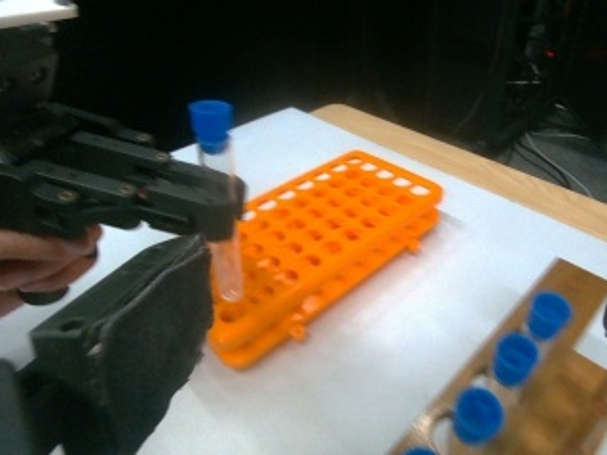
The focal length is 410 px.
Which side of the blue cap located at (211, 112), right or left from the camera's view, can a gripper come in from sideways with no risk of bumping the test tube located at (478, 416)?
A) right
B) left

B)

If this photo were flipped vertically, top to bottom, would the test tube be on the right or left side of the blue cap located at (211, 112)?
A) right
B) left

A)

